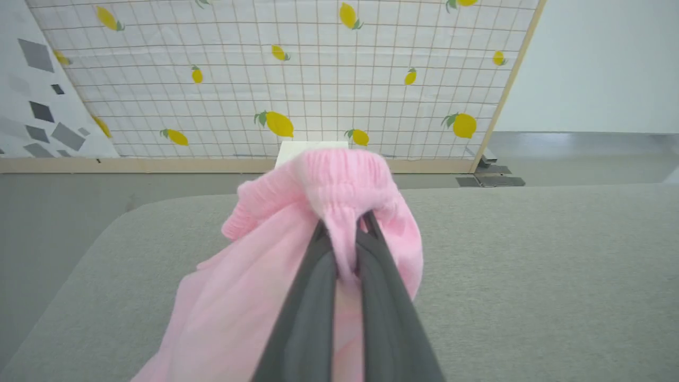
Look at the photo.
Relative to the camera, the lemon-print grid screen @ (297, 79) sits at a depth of 71.4 centimetres.
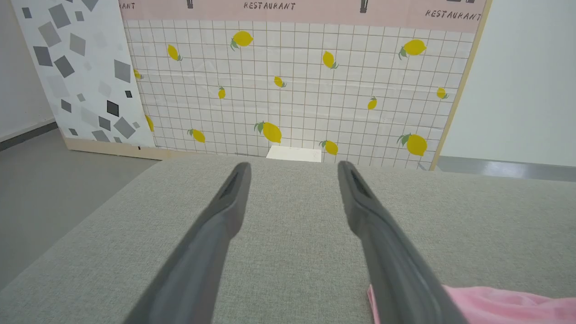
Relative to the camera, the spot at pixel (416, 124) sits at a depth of 83.7 centimetres.
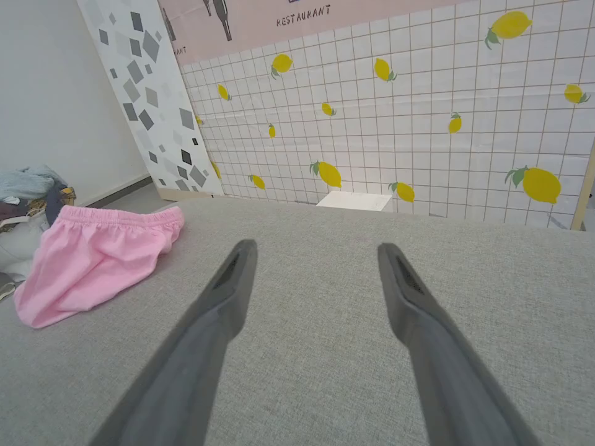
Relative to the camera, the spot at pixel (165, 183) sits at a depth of 162.6 centimetres.
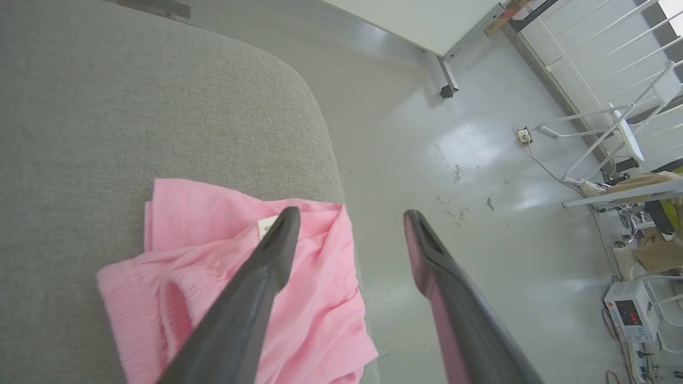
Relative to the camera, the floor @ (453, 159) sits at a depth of 110.3 centimetres.
